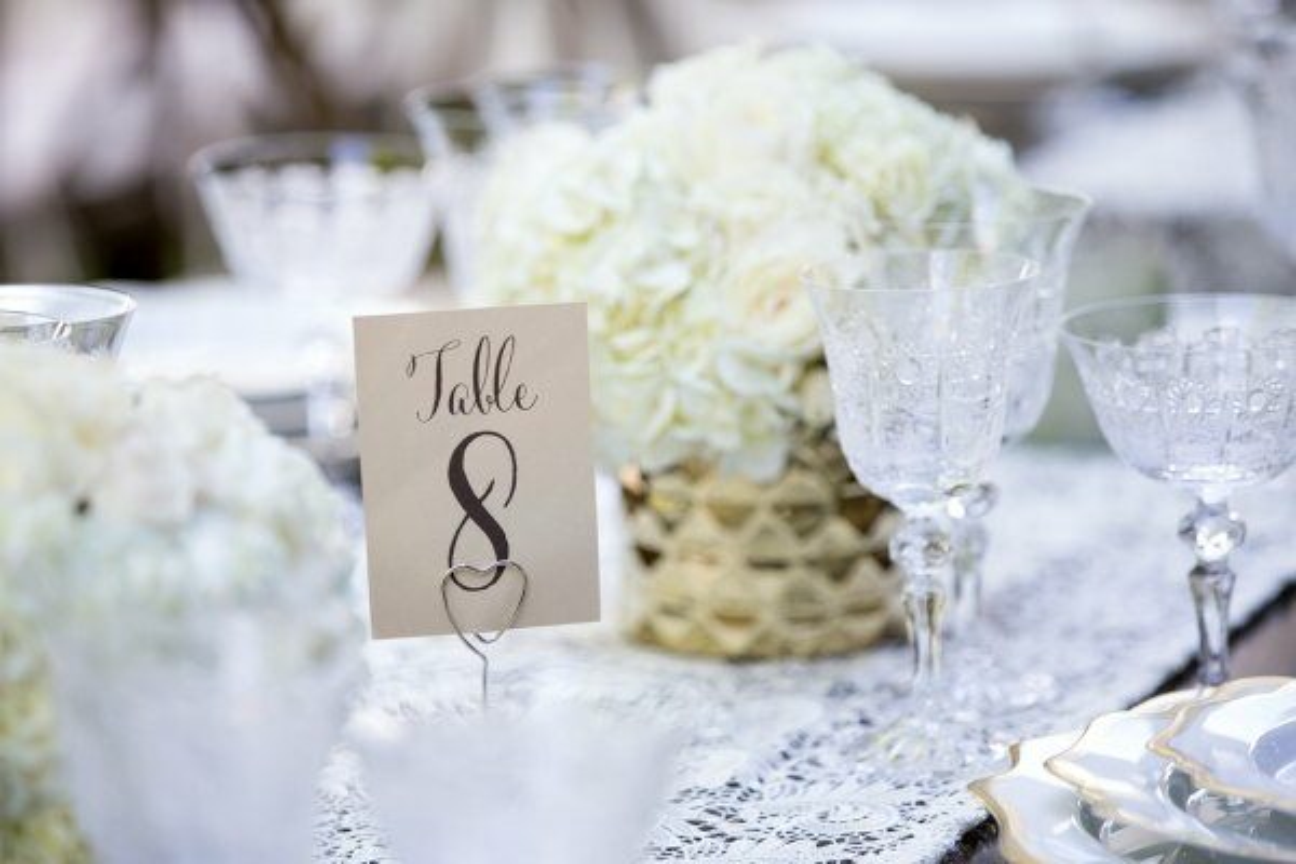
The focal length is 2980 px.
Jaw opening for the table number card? 84 millimeters
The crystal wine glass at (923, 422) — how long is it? 200 millimeters
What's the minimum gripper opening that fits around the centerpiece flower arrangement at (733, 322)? 238 millimeters
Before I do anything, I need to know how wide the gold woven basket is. 113 millimeters
